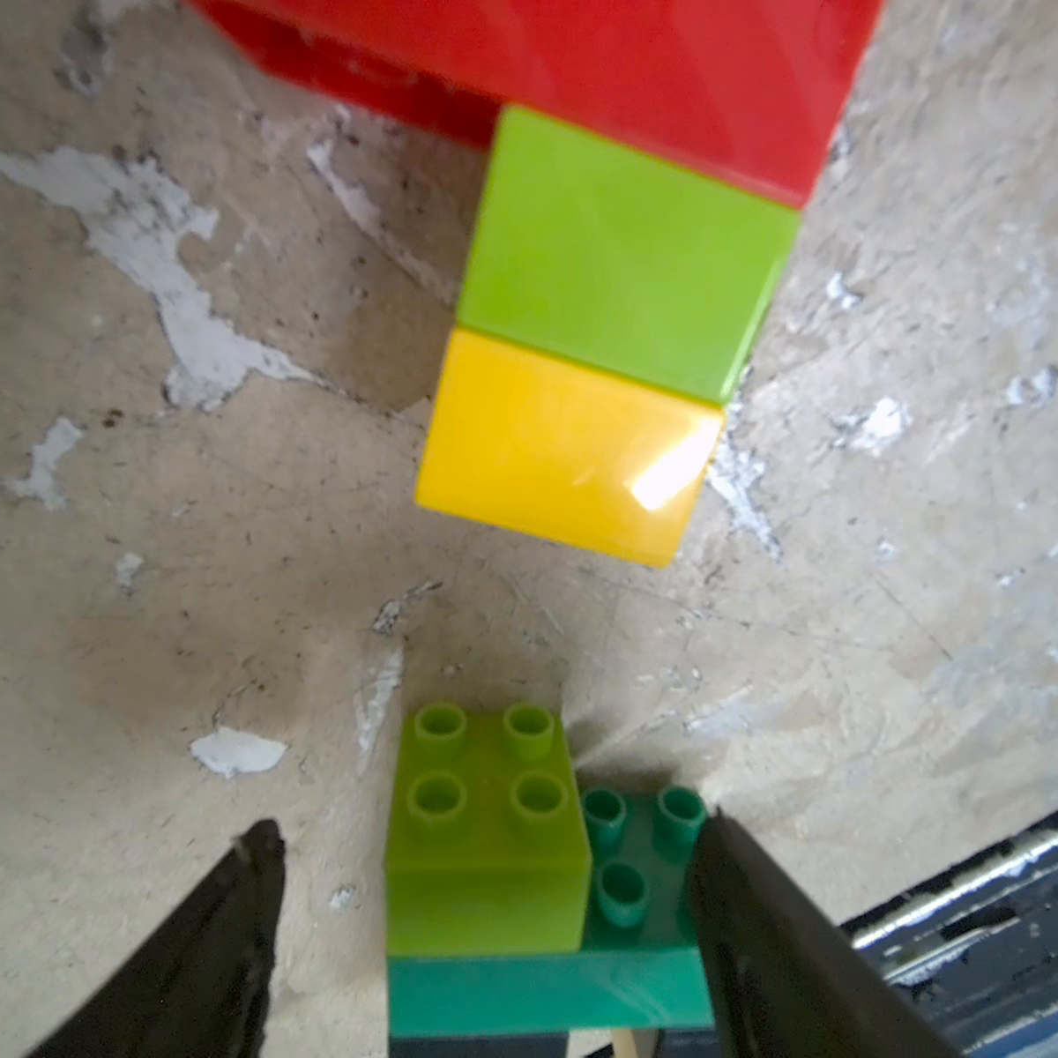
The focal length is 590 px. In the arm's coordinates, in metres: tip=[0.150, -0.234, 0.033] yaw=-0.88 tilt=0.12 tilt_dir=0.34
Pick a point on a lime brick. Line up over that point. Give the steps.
Lime brick: pixel (485, 879)
Going straight down, the gripper lands at: (502, 855)
Gap right in the image ~ -0.003 m
Gap up in the image ~ 0.001 m
Image right, in the arm's axes = (cos(yaw), sin(yaw)) = (cos(-0.88), sin(-0.88)) = (0.637, -0.771)
Image up, in the arm's axes = (-sin(yaw), cos(yaw)) = (0.771, 0.637)
Move = gap right * image right + gap up * image up = -0.003 * (0.637, -0.771) + 0.001 * (0.771, 0.637) = (-0.001, 0.003) m
Goal = tip + move = (0.150, -0.234) + (-0.001, 0.003) = (0.149, -0.231) m
Distance to move = sqrt((-0.001)**2 + 0.003**2) = 0.003 m
Already lined up (within 0.02 m)? 0.003 < 0.02, so yes
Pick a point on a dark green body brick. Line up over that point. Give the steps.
Dark green body brick: pixel (641, 853)
Going straight down, the gripper lands at: (502, 855)
Gap right in the image ~ 0.027 m
Gap up in the image ~ -0.014 m
Image right, in the arm's axes = (cos(yaw), sin(yaw)) = (cos(-0.88), sin(-0.88)) = (0.637, -0.771)
Image up, in the arm's axes = (-sin(yaw), cos(yaw)) = (0.771, 0.637)
Move = gap right * image right + gap up * image up = 0.027 * (0.637, -0.771) + (-0.014) * (0.771, 0.637) = (0.006, -0.030) m
Goal = tip + move = (0.150, -0.234) + (0.006, -0.030) = (0.156, -0.264) m
Distance to move = sqrt(0.006**2 + (-0.030)**2) = 0.031 m
Already lined up (within 0.02 m)? 0.031 >= 0.02, so no
